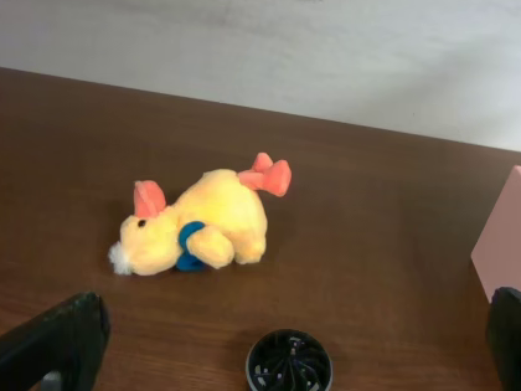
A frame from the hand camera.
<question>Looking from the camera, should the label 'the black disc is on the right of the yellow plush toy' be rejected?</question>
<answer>no</answer>
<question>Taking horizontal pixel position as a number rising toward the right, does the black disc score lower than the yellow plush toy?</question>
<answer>no</answer>
